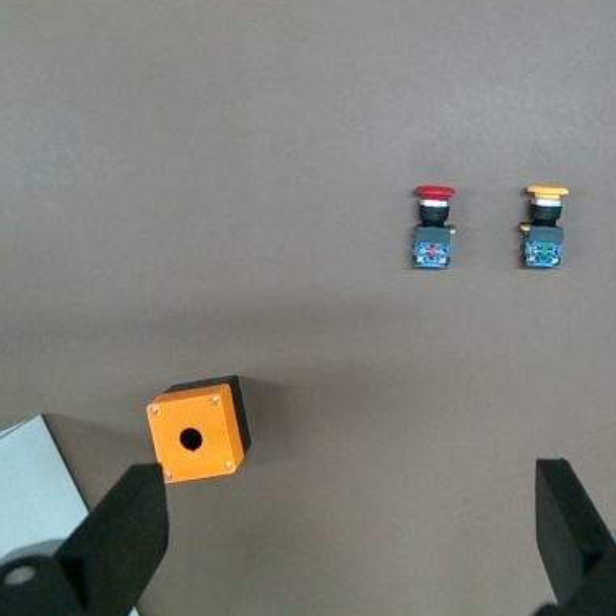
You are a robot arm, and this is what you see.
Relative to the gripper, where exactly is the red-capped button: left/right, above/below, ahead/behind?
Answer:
Right by 5.0 cm; up by 5.7 cm; forward by 43.9 cm
